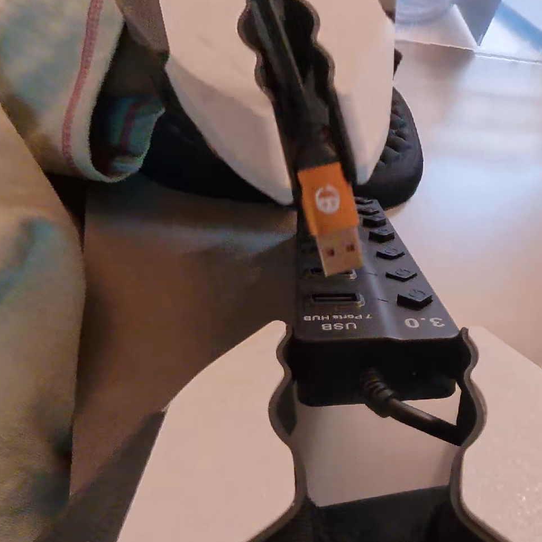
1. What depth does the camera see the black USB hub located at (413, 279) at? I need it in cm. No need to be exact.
Along the camera's viewing axis, the black USB hub located at (413, 279) is 14cm out.
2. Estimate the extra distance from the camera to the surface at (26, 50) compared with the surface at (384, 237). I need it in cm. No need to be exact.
The surface at (26, 50) is more remote from the camera than the surface at (384, 237) by 10cm.
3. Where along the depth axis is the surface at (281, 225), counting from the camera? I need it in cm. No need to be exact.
The z-distance from the camera to the surface at (281, 225) is 28cm.
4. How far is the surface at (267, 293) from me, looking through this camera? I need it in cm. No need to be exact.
The surface at (267, 293) has a depth from the camera of 25cm.
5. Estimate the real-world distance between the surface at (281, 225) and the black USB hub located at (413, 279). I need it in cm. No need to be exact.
Measured point to point, the surface at (281, 225) and the black USB hub located at (413, 279) are 15cm apart.
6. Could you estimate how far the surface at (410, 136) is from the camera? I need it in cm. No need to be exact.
The distance from the camera to the surface at (410, 136) is 31cm.
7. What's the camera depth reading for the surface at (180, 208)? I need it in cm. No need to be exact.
From the viewpoint of this photo, the surface at (180, 208) is 28cm away.
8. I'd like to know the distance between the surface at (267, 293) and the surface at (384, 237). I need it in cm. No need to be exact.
Taking depth into account, the surface at (267, 293) and the surface at (384, 237) are 10cm apart.
